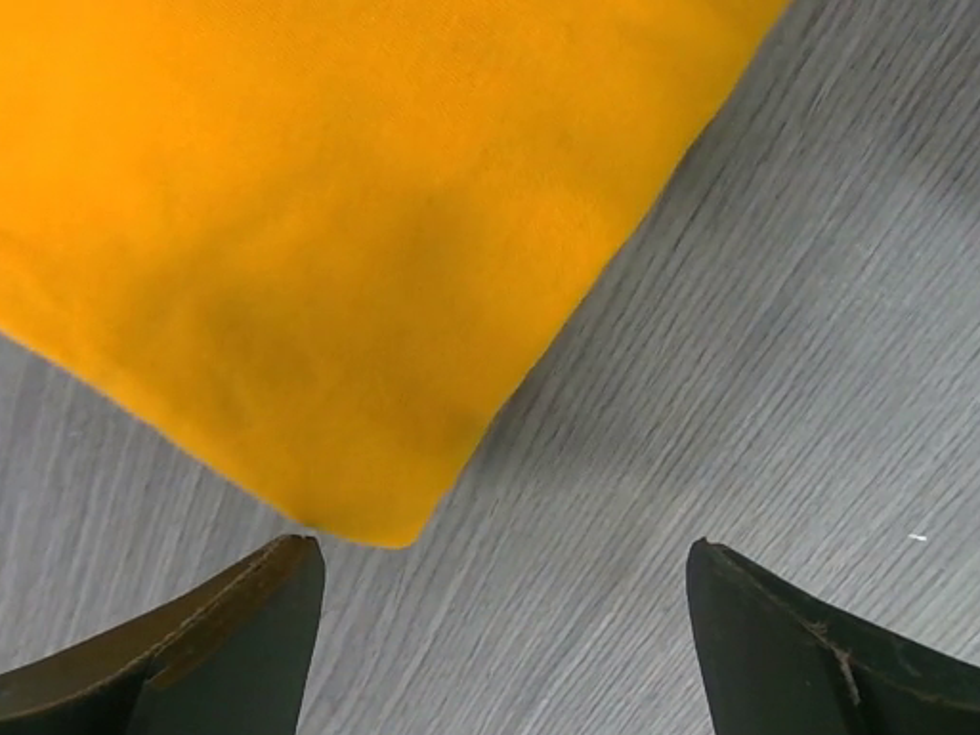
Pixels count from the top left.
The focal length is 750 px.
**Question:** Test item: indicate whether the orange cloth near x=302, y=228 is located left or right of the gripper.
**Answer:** My answer: left.

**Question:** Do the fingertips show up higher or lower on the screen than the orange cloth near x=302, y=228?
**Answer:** In the frame, the fingertips appear lower than the orange cloth near x=302, y=228.

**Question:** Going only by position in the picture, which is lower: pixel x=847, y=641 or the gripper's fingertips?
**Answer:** Pixel x=847, y=641 is lower in the picture.

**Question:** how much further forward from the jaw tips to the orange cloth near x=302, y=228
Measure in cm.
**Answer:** Approximately 3.6 centimeters.

